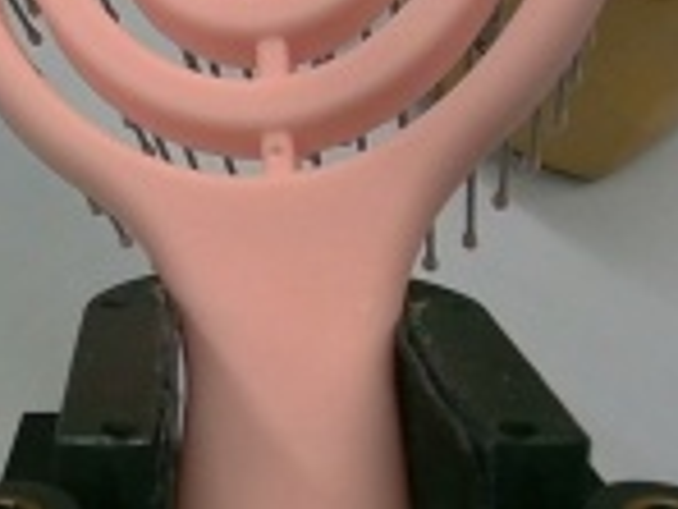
> From the camera's point of view, is the surface at x=277, y=116 more than 5.5 cm away? Return a boolean.
True
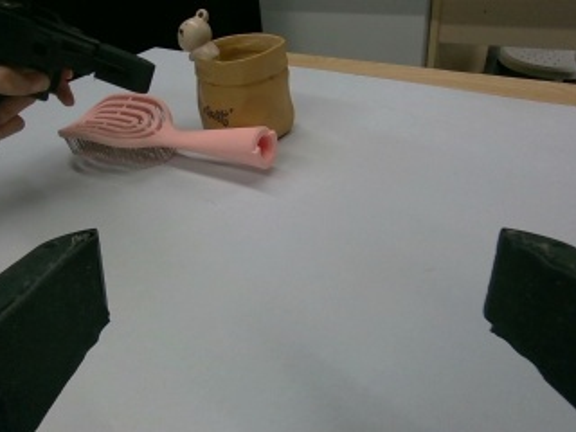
> From the camera's point of view, is the surface at x=526, y=44 more than 230 cm away? Return a boolean.
False
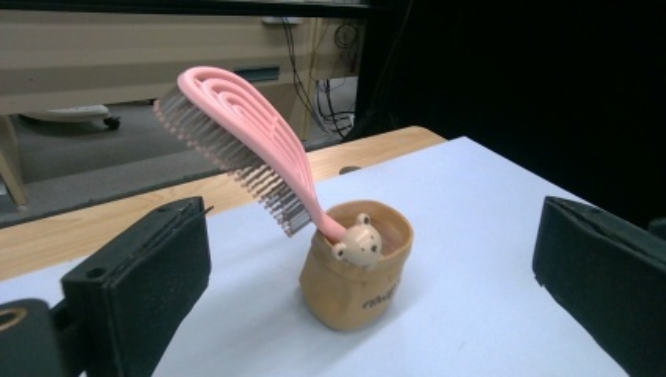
> From the camera's point of view, is the pouch at x=354, y=299 more than 10 cm away? Return a boolean.
True
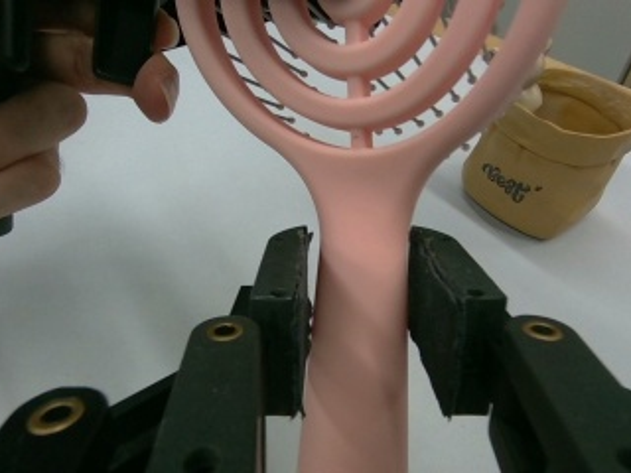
> From the camera's point of view, is the fabric pouch at x=562, y=162 more than 54 cm away? Return a boolean.
False
